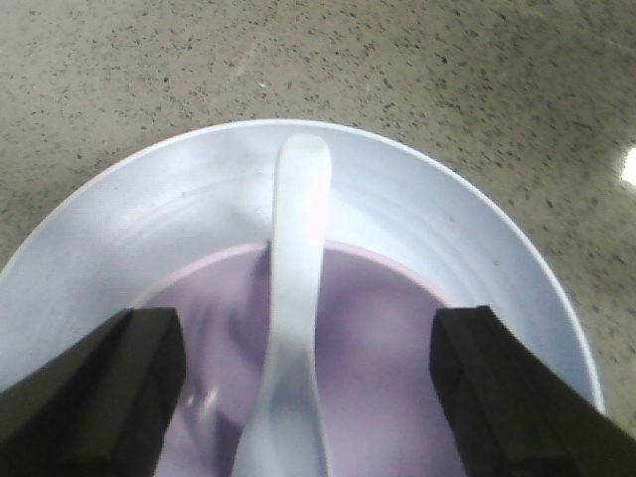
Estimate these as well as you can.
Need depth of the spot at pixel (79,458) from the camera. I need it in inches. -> about 2.8 in
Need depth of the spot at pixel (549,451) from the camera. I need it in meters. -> about 0.070 m
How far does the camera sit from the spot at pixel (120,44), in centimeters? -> about 26.0 cm
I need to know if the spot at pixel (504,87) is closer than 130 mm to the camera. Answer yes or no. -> no
